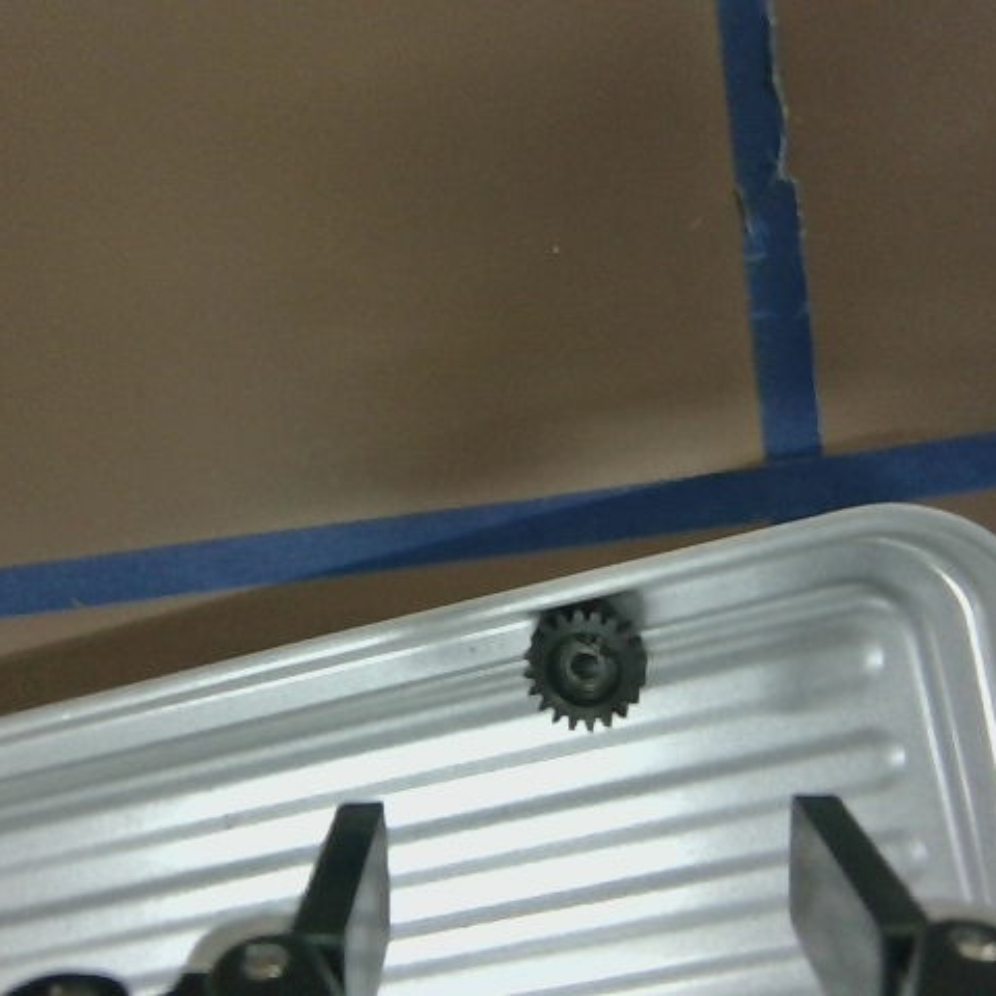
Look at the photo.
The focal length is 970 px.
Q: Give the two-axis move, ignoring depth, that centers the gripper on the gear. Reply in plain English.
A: Lining the jaws up with the gear requires a translation of 0.1 centimeters right and 2.8 centimeters up.
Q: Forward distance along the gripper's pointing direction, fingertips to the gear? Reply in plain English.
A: The along-axis distance from the fingertips to the gear works out to 1.5 centimeters.
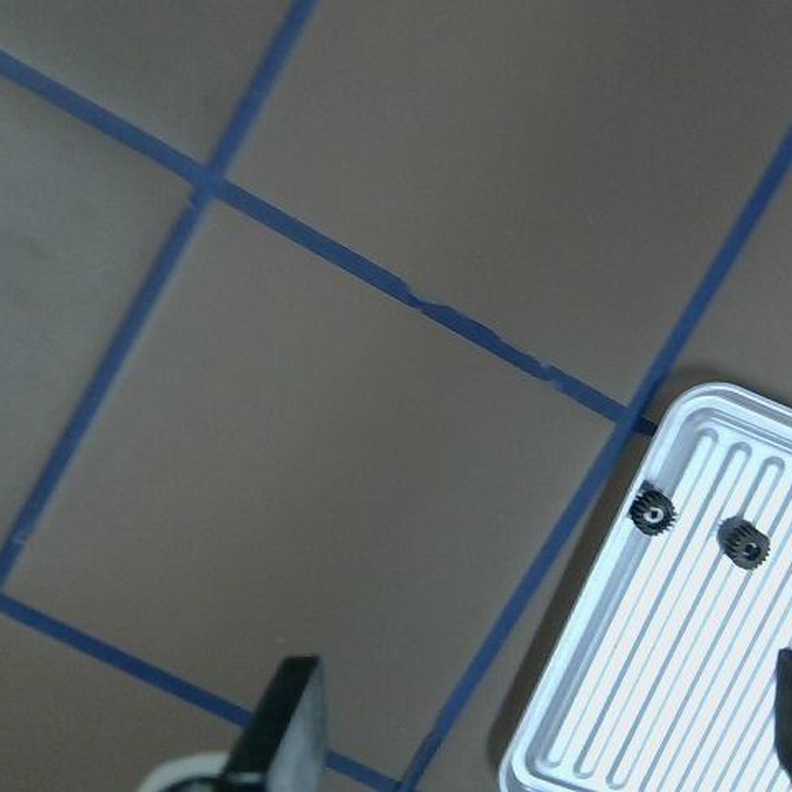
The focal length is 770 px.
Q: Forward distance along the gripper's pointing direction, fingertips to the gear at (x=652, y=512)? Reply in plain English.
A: The along-axis distance from the fingertips to the gear at (x=652, y=512) works out to 23.8 centimeters.
